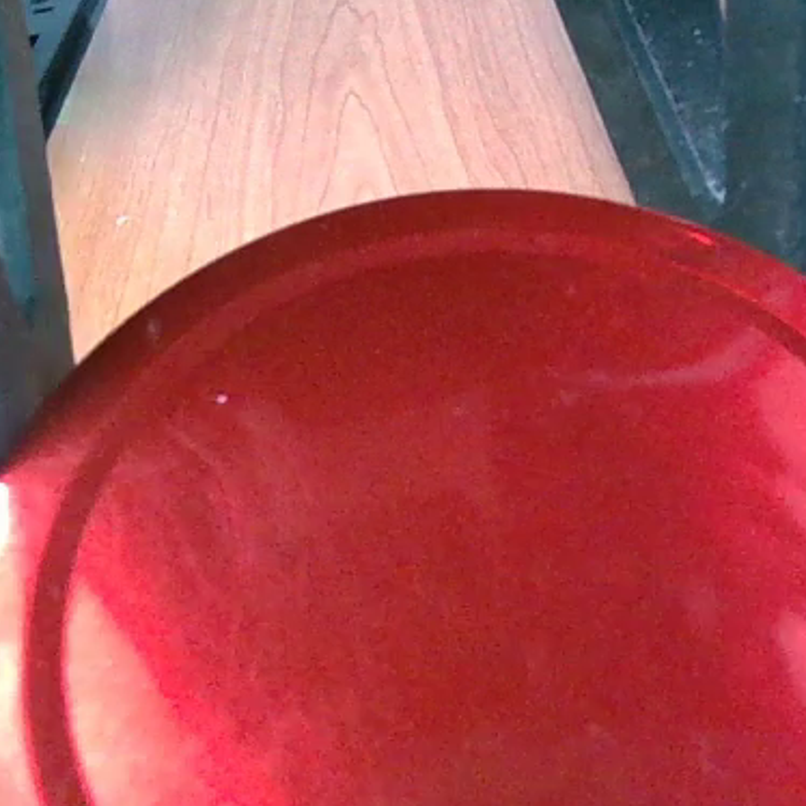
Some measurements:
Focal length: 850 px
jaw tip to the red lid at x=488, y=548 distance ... 1.6 inches
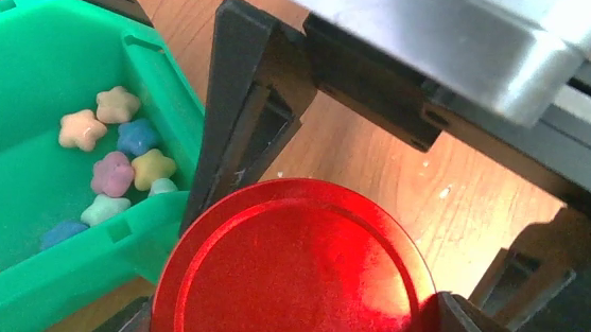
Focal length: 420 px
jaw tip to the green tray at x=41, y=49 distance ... 6.9 inches
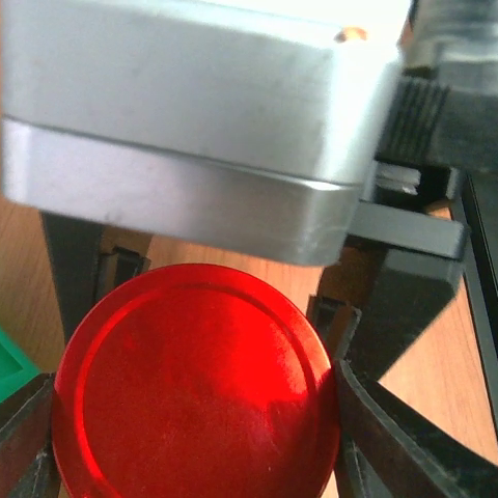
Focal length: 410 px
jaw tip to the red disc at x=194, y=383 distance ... 0.6 inches
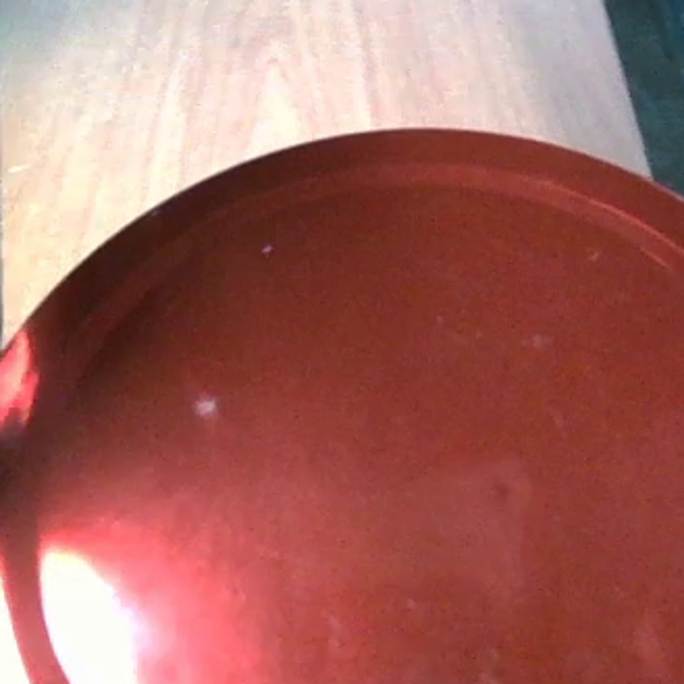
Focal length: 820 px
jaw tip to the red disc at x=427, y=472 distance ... 1.9 inches
